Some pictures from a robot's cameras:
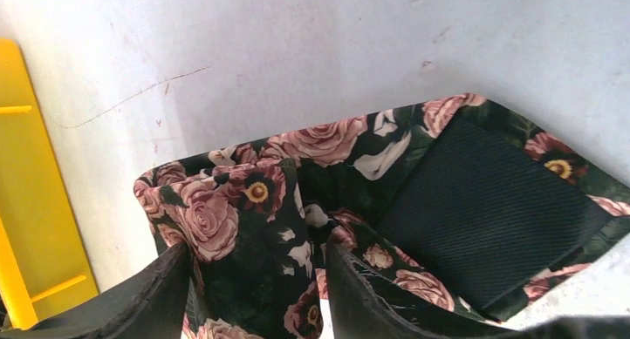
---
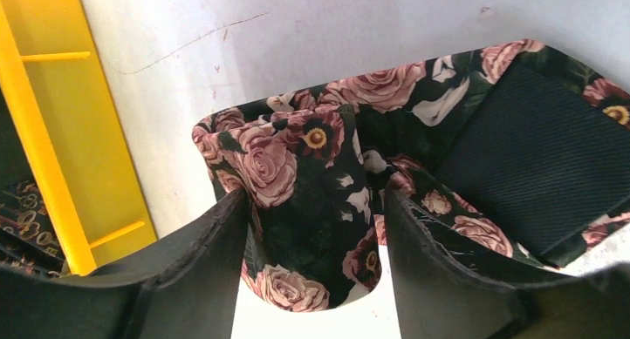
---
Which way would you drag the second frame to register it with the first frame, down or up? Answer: down
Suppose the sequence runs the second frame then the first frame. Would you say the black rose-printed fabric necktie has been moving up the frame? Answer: no
